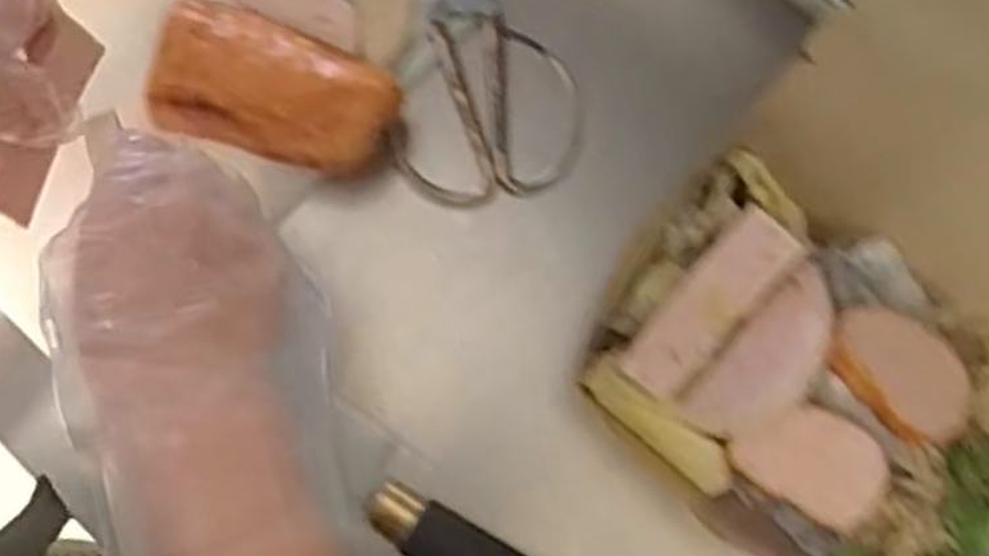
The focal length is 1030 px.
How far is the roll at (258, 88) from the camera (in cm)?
48.2
